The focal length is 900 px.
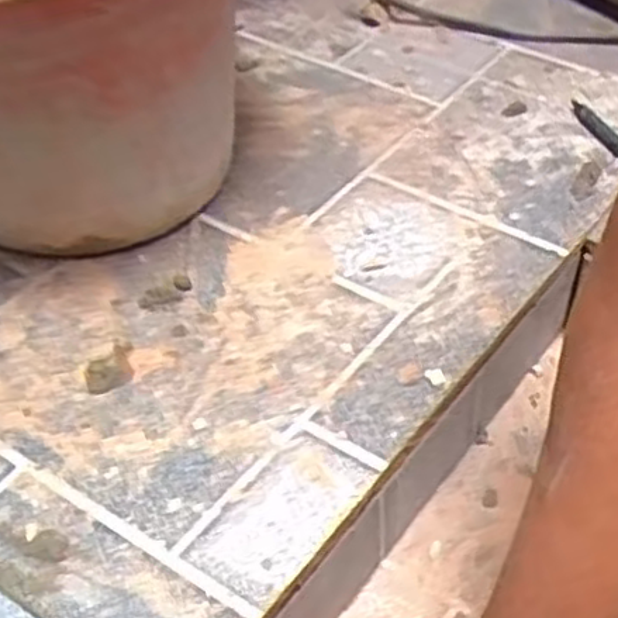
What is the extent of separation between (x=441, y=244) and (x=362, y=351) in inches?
4.19

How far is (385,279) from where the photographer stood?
556 mm

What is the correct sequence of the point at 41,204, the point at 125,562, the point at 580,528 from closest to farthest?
the point at 580,528 → the point at 125,562 → the point at 41,204

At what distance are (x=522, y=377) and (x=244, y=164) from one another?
0.241 meters

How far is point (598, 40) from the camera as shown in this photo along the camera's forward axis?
757mm

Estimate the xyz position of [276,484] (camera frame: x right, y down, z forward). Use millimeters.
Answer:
(-16, 89, 450)

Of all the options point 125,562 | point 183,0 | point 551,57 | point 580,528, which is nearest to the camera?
point 580,528

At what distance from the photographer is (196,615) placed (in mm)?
402

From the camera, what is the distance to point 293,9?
812 millimetres

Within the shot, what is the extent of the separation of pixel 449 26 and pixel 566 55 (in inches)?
3.88

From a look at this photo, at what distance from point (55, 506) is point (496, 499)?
0.817 ft

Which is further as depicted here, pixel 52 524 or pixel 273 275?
pixel 273 275

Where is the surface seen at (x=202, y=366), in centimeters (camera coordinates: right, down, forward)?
(-5.9, 3.4, 51.2)

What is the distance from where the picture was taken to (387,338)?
51.8 centimetres

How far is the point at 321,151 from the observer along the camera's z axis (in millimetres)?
662

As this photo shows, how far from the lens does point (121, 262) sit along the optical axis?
58.5 cm

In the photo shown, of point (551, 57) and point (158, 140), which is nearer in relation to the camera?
point (158, 140)

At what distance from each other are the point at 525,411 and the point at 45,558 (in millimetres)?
303

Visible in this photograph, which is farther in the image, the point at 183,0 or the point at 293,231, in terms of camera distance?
the point at 293,231

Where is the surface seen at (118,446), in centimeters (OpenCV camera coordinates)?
(-9.8, 7.3, 47.7)

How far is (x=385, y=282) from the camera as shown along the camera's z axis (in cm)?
55.4

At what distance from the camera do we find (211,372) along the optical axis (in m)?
0.509

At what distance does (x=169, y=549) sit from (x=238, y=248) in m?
0.220
